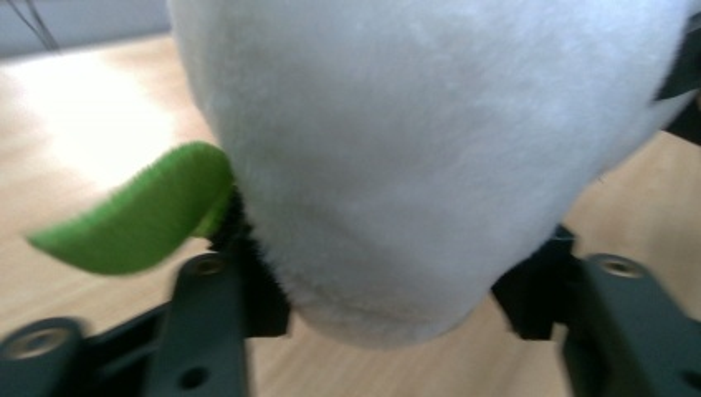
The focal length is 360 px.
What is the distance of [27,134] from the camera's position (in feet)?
0.821

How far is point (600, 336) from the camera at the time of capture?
61mm

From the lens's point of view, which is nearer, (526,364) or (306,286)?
(306,286)

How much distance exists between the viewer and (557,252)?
0.253 ft

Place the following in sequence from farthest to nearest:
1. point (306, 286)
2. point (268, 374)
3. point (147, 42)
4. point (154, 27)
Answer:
1. point (154, 27)
2. point (147, 42)
3. point (268, 374)
4. point (306, 286)

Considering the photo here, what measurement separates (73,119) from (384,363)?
0.282 m

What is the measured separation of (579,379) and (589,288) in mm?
17

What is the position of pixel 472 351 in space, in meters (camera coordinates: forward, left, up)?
(0.192, -0.065, -0.082)

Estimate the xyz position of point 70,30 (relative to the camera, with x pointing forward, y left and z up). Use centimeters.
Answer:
(144.2, 113.6, 68.2)

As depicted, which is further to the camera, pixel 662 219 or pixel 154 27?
pixel 154 27

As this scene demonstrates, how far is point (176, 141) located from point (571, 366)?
27.7 cm

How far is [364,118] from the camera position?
4.6 cm

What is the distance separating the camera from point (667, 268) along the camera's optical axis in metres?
0.260

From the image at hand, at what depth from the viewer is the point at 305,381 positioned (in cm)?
16.8

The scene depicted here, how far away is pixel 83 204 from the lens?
21.7 cm

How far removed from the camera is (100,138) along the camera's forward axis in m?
0.259

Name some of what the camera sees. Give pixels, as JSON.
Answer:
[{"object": "green leaf", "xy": [141, 212]}]

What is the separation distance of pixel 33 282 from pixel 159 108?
6.48 inches
